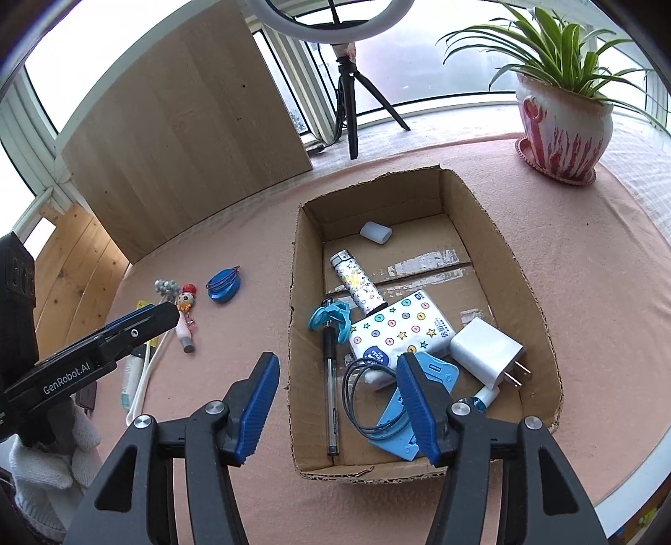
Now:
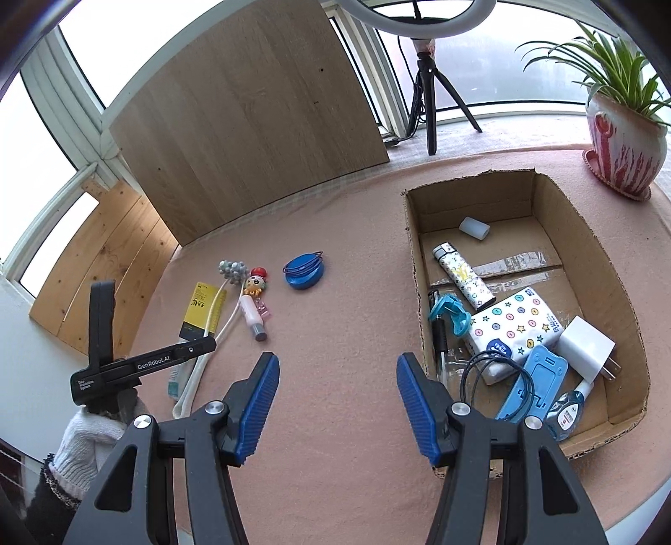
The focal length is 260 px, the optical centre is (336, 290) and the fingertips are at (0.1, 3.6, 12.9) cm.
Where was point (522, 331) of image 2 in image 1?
[403, 337]
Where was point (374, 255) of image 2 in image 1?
[282, 267]
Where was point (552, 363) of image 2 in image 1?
[438, 370]
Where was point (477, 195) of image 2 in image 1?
[379, 199]
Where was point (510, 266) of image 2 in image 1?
[410, 268]
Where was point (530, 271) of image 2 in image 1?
[431, 272]
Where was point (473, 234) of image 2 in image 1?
[373, 238]
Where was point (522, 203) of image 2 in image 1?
[430, 202]
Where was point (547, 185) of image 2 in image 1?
[453, 181]
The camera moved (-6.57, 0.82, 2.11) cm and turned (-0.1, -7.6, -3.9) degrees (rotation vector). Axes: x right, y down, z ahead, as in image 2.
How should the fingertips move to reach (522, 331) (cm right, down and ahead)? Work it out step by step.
Same point in image 1: (403, 337)
Lens distortion: too large to triangulate
Estimated depth ≈ 15.0 cm
Right of the camera ≈ 13.5 cm
Down from the camera ≈ 3.0 cm
Offset = (right, down, depth) - fingertips = (13.5, 3.0, 15.0) - (0.1, 3.6, 12.9) = (13.4, -0.6, 2.1) cm
If I closed now, would that point be between the fingertips? no
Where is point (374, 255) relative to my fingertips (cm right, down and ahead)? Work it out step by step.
Same point in image 1: (282, 267)
Lens distortion: small
With the camera's turn undone = (282, 267) rotated by (0.1, 7.6, 3.9) degrees = (319, 265)
Parallax in x = 319 - 374 = -55 px
Pixels from centre = 319 - 336 = -17 px
Depth = (focal length × move right - pixels from centre × move ahead) / parallax = (260 × (-6.57) - (-17) × 2.11) / (-55) = (-1708.2 - (-35.87)) / (-55) = -1672.33 / (-55) = 30.4 cm
Right of the camera ≈ 4.6 cm
Down from the camera ≈ -4.1 cm
Offset = (right, down, depth) - fingertips = (4.6, -4.1, 30.4) - (0.1, 3.6, 12.9) = (4.5, -7.7, 17.5) cm
If I closed now, would that point be between the fingertips? no
